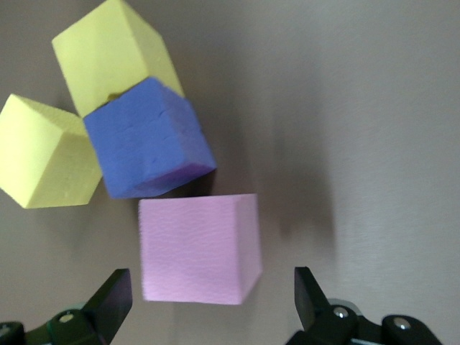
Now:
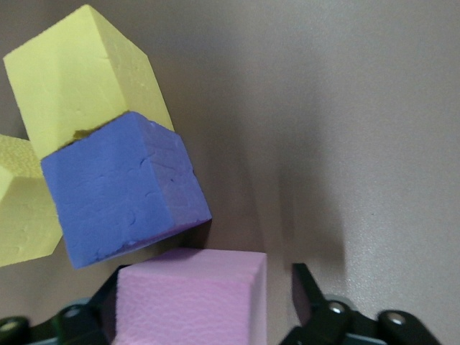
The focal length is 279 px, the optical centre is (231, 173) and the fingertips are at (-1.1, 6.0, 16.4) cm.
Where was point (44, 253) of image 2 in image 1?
[82, 201]
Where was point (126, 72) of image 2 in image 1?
[146, 48]
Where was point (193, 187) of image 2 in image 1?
[201, 142]
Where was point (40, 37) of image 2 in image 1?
[79, 23]
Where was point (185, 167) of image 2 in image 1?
[194, 125]
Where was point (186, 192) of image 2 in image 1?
[195, 143]
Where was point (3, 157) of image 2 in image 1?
[54, 119]
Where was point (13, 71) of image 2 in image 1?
[59, 50]
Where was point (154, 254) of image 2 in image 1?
[168, 197]
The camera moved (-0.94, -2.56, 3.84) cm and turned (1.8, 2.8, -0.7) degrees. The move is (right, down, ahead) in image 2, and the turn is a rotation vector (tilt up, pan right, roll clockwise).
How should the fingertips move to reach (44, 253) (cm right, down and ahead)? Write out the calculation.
Same point in image 1: (82, 201)
Lens distortion: small
Corrected for the turn = (82, 201) rotated by (-1.8, -2.8, 0.7) degrees = (63, 209)
Shift in y = 209 - 253 = -44 px
Pixels from centre = 209 - 173 = 36 px
Depth = (focal length · move down - pixels from centre · move ahead) / shift = (279 · (-2.56) - 36 · 3.84) / (-44) = (-714.24 - 138.24) / (-44) = -852.48 / (-44) = 19.4 cm
Right of the camera ≈ -13.2 cm
Down from the camera ≈ 5.6 cm
From the fingertips = (right, down, depth) - fingertips = (-13.2, 5.6, 19.4) - (-1.1, 6.0, 16.4) = (-12.1, -0.4, 3.0) cm
Would closing now pinch that exact spot? no
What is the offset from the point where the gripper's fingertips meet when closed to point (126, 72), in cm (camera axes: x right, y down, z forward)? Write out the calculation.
Same point in image 1: (146, 48)
Lens distortion: small
Corrected for the turn = (146, 48) rotated by (-1.8, -2.8, 0.7) degrees = (134, 55)
Shift in y = 55 - 72 = -17 px
Pixels from centre = 55 - 173 = -118 px
Depth = (focal length · move down - pixels from centre · move ahead) / shift = (279 · (-2.56) - (-118) · 3.84) / (-17) = (-714.24 - (-453.12)) / (-17) = -261.12 / (-17) = 15.4 cm
Right of the camera = (x - centre x) · depth / focal length = (126 - 231) · 15.4 / 279 = -5.8 cm
Down from the camera = (y - centre y) · depth / focal length = (72 - 173) · 15.4 / 279 = -5.6 cm
From the fingertips = (right, down, depth) - fingertips = (-5.8, -5.6, 15.4) - (-1.1, 6.0, 16.4) = (-4.7, -11.6, -1.0) cm
Would closing now pinch that exact spot? no
